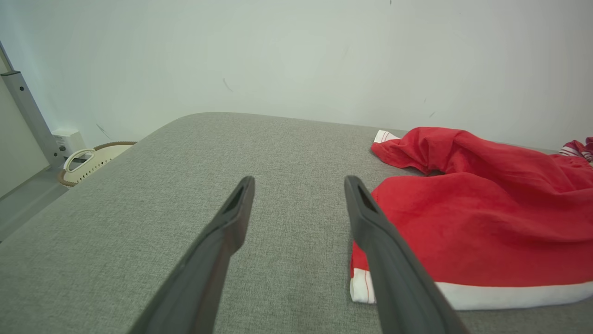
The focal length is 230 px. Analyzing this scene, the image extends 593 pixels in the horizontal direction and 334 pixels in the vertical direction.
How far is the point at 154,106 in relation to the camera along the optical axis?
0.656 metres

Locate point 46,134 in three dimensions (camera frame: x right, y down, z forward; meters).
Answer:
(-0.773, -0.078, 0.666)

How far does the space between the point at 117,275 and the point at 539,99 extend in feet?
2.914

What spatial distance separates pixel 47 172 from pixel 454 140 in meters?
1.070

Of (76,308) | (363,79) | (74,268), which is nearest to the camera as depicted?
(76,308)

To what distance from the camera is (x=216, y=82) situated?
607 millimetres

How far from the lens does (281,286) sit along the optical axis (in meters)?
0.174

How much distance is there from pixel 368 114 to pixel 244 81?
1.117 feet

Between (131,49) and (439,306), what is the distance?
2.567 feet

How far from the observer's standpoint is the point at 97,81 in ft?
2.089

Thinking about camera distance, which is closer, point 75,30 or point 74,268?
point 74,268

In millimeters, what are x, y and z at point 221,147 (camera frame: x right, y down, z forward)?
(-108, -17, 333)

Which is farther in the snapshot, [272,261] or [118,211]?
[118,211]

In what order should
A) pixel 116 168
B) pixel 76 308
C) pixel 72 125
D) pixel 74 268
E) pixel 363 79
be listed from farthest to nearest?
pixel 72 125
pixel 363 79
pixel 116 168
pixel 74 268
pixel 76 308

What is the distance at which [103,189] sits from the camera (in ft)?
0.857

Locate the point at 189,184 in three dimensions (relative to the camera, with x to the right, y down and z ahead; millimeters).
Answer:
(-122, 29, 260)

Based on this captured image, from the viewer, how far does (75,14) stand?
55.5 cm

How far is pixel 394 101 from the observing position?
585 mm

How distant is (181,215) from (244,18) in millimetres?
495

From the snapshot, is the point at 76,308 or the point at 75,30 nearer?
the point at 76,308

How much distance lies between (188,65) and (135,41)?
14.9cm

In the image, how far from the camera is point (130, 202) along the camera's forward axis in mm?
238

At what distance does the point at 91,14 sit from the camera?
552 millimetres
